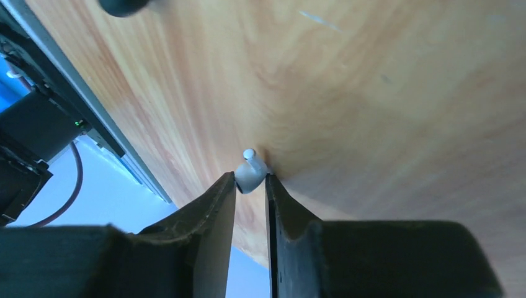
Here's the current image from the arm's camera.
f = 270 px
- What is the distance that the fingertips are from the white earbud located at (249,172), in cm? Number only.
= 1.0
